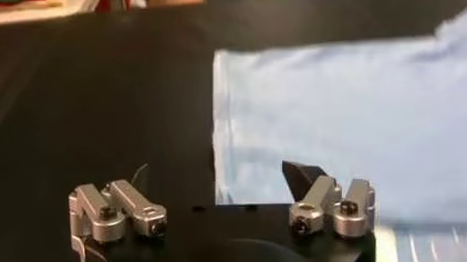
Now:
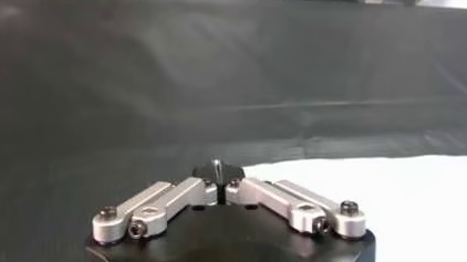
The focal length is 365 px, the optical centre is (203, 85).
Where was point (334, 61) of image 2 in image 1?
[301, 19]
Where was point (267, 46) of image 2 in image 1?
[262, 17]
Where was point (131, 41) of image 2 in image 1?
[188, 23]
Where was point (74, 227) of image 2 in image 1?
[168, 81]
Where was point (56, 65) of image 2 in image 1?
[153, 36]
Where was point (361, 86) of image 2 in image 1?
[314, 27]
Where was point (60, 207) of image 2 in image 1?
[161, 77]
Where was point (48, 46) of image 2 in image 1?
[147, 30]
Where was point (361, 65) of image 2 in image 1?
[317, 19]
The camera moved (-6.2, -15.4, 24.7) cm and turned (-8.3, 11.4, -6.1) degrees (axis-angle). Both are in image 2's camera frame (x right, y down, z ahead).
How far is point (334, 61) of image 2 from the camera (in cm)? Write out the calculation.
Same point in image 1: (301, 19)
Lens distortion: small
With the camera's turn undone = (301, 19) rotated by (8.3, -11.4, 6.1) degrees = (237, -27)
Shift in x = 237 - 334 = -97 px
Pixels from centre = 237 - 203 = 34 px
Depth = (focal length * move right - pixels from centre * move ahead) / shift = (365 * (-6.2) - 34 * 24.7) / (-97) = (-2263 - 839.8) / (-97) = -3102.8 / (-97) = 32.0 cm
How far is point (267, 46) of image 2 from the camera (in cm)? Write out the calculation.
Same point in image 1: (262, 17)
Lens distortion: small
With the camera's turn undone = (262, 17) rotated by (8.3, -11.4, 6.1) degrees = (200, -35)
Shift in y = -35 - 46 = -81 px
Pixels from centre = -35 - 85 = -120 px
Depth = (focal length * move down - pixels from centre * move ahead) / shift = (365 * (-15.4) - (-120) * 24.7) / (-81) = (-5621 - (-2964)) / (-81) = -2657 / (-81) = 32.8 cm
